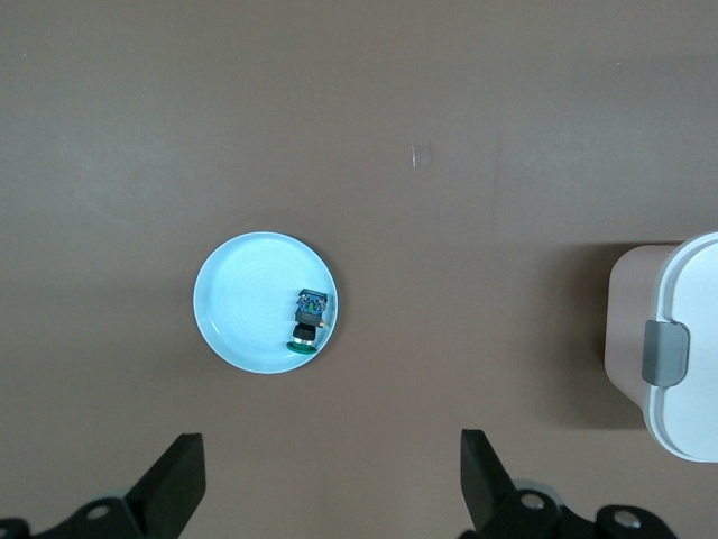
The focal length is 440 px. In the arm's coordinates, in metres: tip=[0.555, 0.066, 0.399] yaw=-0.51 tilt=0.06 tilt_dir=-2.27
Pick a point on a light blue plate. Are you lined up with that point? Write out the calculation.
Light blue plate: at (241, 290)
Spot straight below the gripper: (358, 276)
Gap right in the image ≈ -0.153 m
Gap up in the image ≈ -0.015 m
Image right, in the arm's axes = (cos(yaw), sin(yaw)) = (cos(-0.51), sin(-0.51)) = (0.873, -0.488)
Image up, in the arm's axes = (-sin(yaw), cos(yaw)) = (0.488, 0.873)
Move = gap right × image right + gap up × image up = -0.153 × (0.873, -0.488) + (-0.015) × (0.488, 0.873) = (-0.141, 0.062) m
New position = tip + move = (0.555, 0.066) + (-0.141, 0.062) = (0.414, 0.128) m
Length of the move = √((-0.141)² + 0.062²) = 0.154 m
Lined up (within 0.02 m)? 0.154 ≥ 0.02, so no
